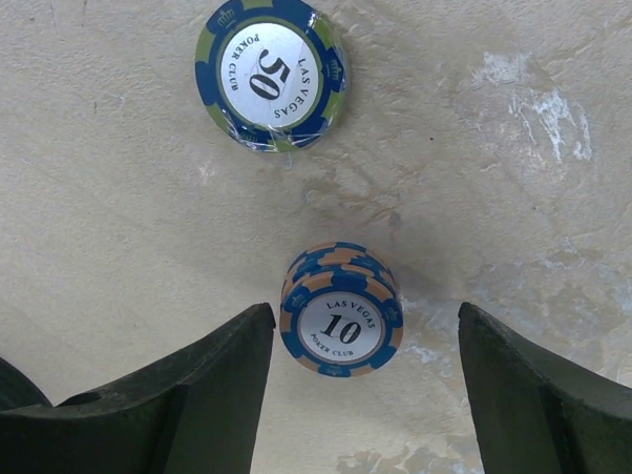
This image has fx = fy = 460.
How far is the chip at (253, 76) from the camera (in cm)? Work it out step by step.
Physical size ~ 4.0 cm
Edges: (195, 76), (348, 76)
Size in the image = 348 - 195 = 153 px
Distance from the camera = focal length * physical size / size in the image = 460 * 4.0 / 153 = 12.0 cm
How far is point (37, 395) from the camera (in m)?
0.183
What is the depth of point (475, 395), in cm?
12.7
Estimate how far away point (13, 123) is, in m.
0.138
